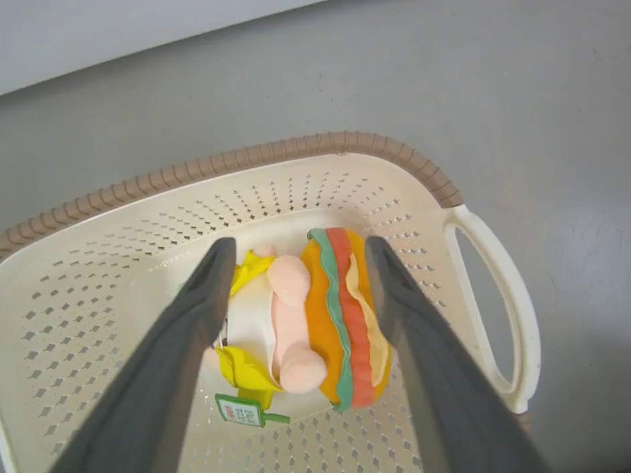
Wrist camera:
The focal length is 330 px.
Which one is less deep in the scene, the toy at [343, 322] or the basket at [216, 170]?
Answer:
the basket
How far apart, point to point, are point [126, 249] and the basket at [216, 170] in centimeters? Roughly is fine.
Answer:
13 centimeters
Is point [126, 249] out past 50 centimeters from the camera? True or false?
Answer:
false
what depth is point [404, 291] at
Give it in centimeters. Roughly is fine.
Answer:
8 centimeters
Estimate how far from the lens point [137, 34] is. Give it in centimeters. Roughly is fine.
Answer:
27 centimeters
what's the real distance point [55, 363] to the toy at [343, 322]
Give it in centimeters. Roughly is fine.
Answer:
21 centimeters
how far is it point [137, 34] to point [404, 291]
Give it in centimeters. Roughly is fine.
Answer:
33 centimeters
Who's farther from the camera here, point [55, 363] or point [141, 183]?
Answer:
point [55, 363]
